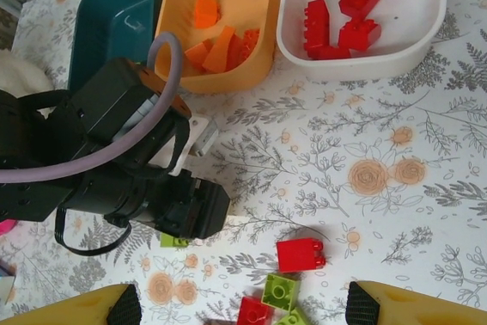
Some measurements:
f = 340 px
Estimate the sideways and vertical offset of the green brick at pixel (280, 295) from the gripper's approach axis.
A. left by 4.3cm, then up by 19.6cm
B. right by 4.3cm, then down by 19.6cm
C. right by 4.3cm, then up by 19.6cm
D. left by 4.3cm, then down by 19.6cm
B. right by 4.3cm, then down by 19.6cm
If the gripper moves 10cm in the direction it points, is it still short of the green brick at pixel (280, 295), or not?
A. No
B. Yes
B. Yes
